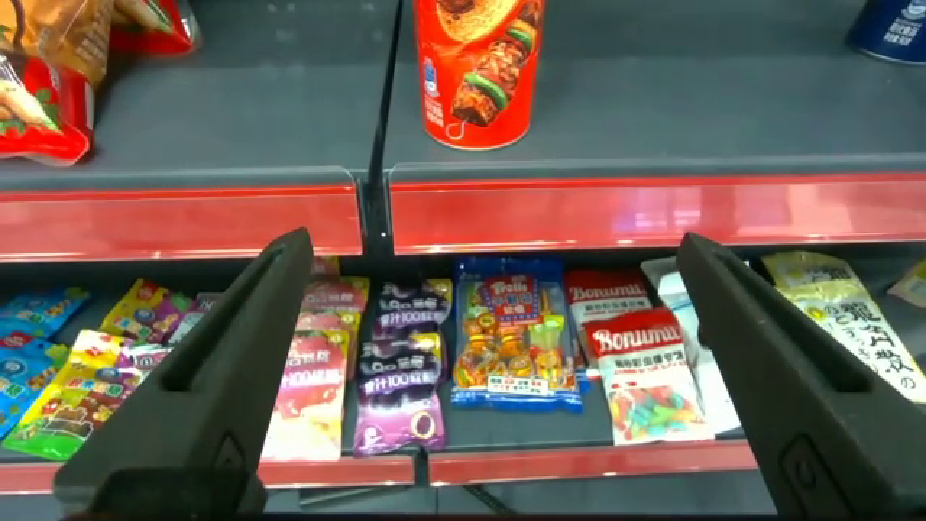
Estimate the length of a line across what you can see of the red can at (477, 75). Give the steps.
Physical size ≈ 5.3 cm
Edge pixels: (421, 75), (534, 75)
Size in pixels = 534 - 421 = 113 px
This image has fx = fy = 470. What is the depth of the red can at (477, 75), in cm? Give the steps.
Distance = focal length · physical size / size in pixels = 470 · 5.3 / 113 = 22.0 cm
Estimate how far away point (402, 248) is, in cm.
23.8
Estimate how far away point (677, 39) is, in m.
0.33
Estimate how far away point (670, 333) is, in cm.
57.7
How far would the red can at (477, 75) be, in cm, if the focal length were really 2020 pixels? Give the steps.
Distance = focal length · physical size / size in pixels = 2020 · 5.3 / 113 = 94.7 cm
